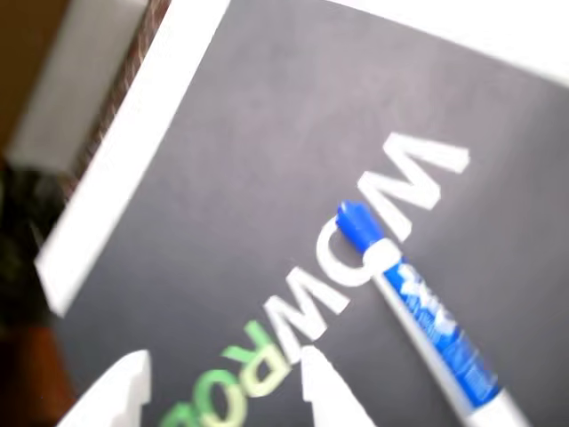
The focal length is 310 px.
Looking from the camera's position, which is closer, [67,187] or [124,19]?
[124,19]

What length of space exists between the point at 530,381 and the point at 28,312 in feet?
8.321

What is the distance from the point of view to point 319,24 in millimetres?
206

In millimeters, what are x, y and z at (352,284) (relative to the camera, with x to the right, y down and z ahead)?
(39, 38, 175)

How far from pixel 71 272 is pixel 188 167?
191mm

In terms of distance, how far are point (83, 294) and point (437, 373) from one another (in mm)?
321

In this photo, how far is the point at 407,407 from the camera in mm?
153

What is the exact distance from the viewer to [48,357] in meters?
1.573

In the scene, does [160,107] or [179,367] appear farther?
[160,107]

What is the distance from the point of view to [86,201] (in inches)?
13.44

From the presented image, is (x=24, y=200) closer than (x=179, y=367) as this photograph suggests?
No

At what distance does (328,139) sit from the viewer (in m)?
0.193

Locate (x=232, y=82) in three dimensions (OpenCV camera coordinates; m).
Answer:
(-0.040, -0.107, 0.244)

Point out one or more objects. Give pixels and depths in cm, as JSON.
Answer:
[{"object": "marker", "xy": [418, 307], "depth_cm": 14.0}]

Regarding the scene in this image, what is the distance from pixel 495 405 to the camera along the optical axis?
122 millimetres

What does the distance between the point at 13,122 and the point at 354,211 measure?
68.0cm

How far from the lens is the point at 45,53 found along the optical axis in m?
0.526

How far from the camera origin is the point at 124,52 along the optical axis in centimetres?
61.3
